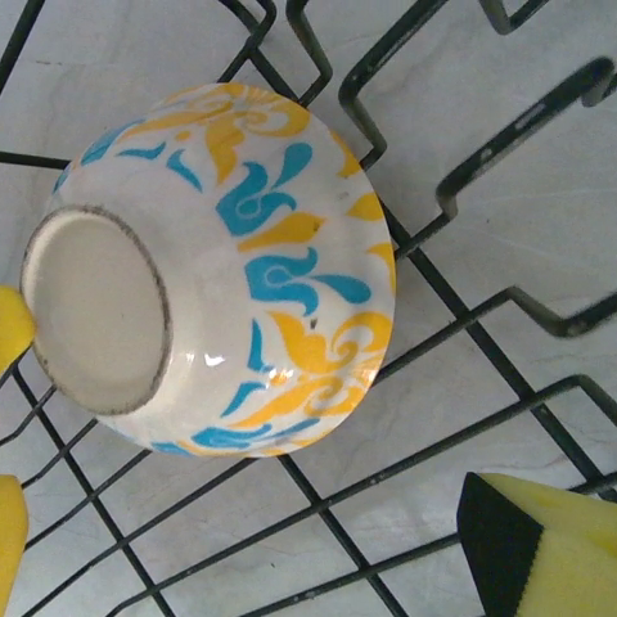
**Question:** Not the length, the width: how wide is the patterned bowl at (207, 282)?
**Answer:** The patterned bowl at (207, 282): about 3.7 inches.

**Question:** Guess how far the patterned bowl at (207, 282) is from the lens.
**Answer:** The camera is 4.2 inches from the patterned bowl at (207, 282).

